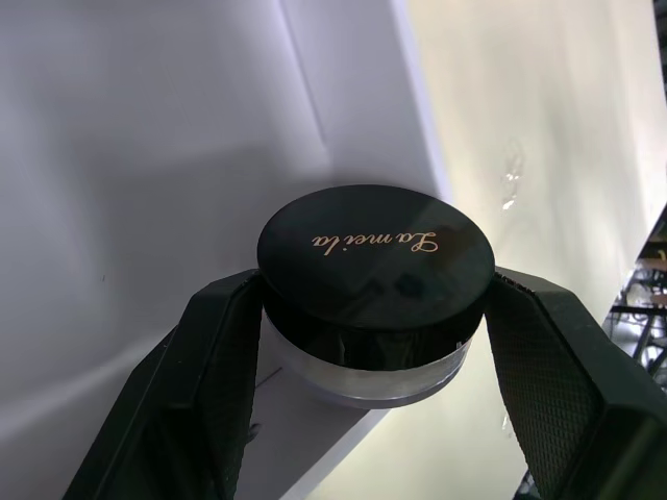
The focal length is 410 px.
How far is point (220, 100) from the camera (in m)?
0.135
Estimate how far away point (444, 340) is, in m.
0.077
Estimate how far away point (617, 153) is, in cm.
44.3
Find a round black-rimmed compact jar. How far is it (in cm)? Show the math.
Location: (378, 271)
Edge pixels: (259, 265), (478, 324)
Span in pixels = sqrt((478 - 259)**2 + (324 - 265)**2) = 227 px
Real span ~ 4.6 cm
Depth = focal length * real span / span in pixels = 410 * 4.6 / 227 = 8.3 cm
